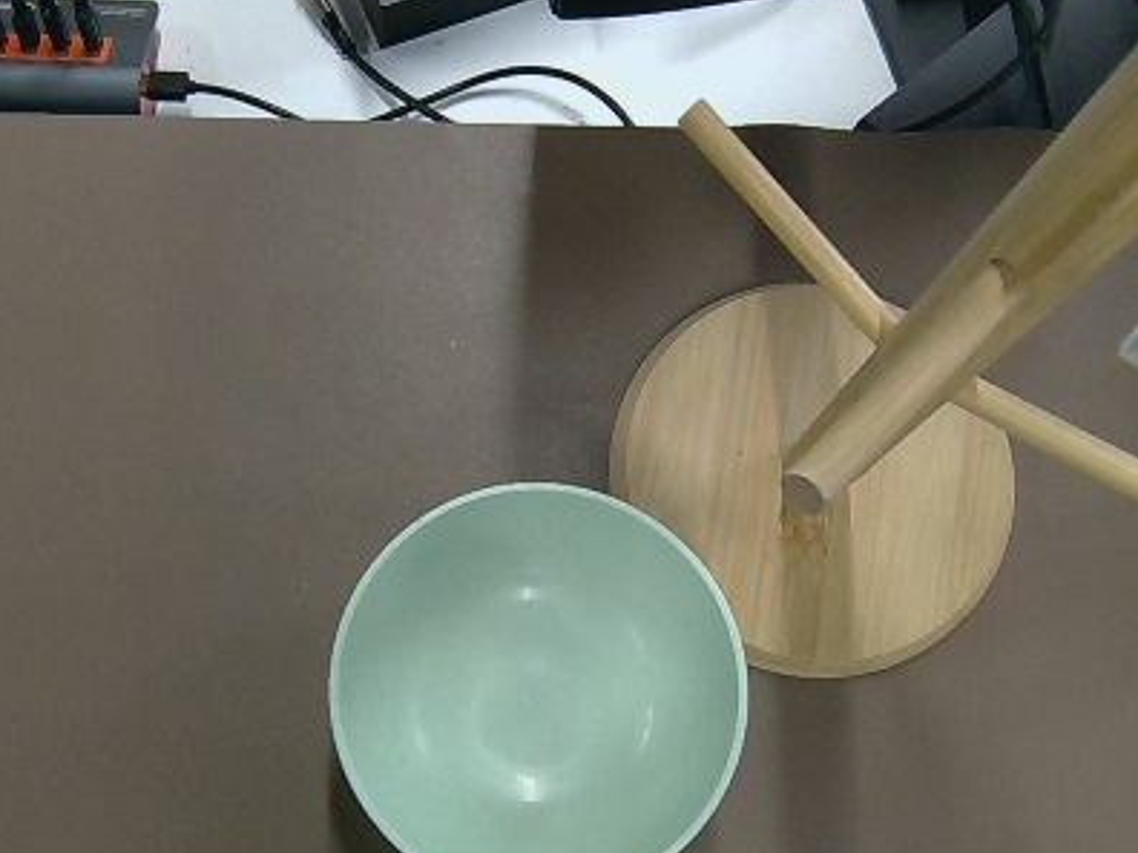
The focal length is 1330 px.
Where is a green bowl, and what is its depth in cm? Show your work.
Position in the image: (535, 673)
Endpoints: (331, 695), (745, 695)
Span in the image = 745 - 331 = 414 px
True span ≈ 13.4 cm
Depth = focal length × true span / span in the image = 1330 × 13.4 / 414 = 43.0 cm
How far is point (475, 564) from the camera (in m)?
0.463
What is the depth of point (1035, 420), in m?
0.355
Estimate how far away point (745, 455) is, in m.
0.498
